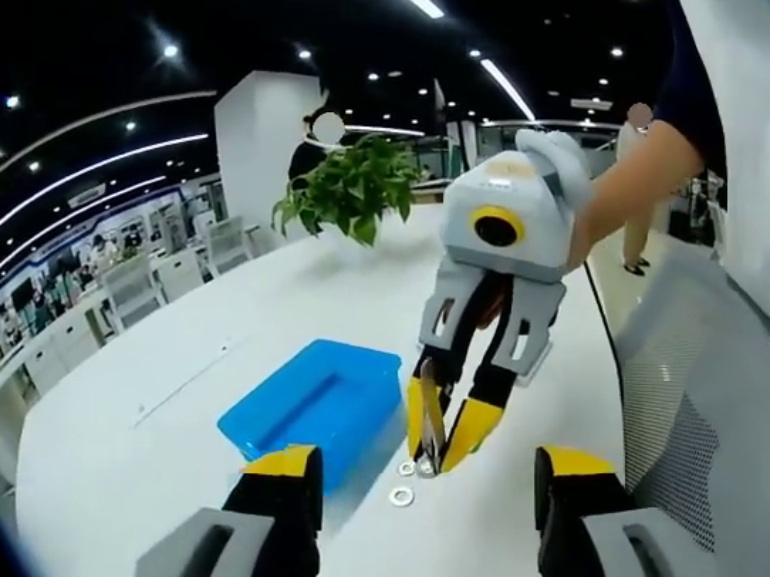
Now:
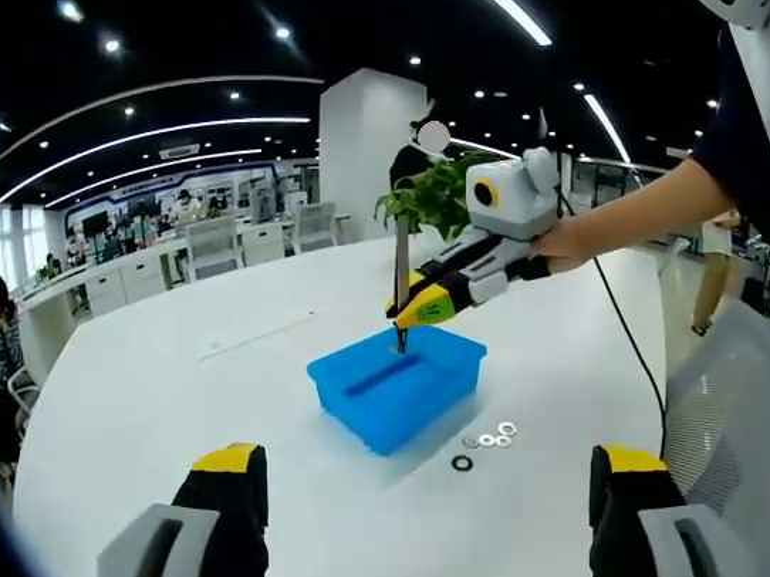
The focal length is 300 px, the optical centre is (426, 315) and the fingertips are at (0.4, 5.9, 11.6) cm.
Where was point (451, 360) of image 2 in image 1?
[367, 375]
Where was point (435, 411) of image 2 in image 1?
[365, 438]
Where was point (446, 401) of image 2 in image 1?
[374, 424]
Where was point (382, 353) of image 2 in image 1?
[293, 384]
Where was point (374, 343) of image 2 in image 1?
[282, 376]
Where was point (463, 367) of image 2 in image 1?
[382, 381]
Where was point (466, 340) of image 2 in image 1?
[377, 352]
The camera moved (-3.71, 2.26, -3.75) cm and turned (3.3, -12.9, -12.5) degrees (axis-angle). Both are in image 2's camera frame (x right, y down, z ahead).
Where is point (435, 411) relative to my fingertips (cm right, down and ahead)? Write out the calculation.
Match in image 1: (365, 438)
Lens distortion: too large to triangulate
Depth by eye ≈ 29.2 cm
Right of the camera ≈ 0.9 cm
Down from the camera ≈ 9.7 cm
Offset = (right, down, depth) - fingertips = (0.9, 9.7, 29.2) - (0.4, 5.9, 11.6) = (0.5, 3.8, 17.6) cm
If I closed now, would that point be between the fingertips? no
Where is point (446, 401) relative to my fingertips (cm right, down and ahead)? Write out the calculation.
Match in image 1: (374, 424)
Lens distortion: too large to triangulate
Depth by eye ≈ 30.3 cm
Right of the camera ≈ 2.1 cm
Down from the camera ≈ 9.0 cm
Offset = (right, down, depth) - fingertips = (2.1, 9.0, 30.3) - (0.4, 5.9, 11.6) = (1.7, 3.1, 18.7) cm
If I closed now, would that point be between the fingertips? no
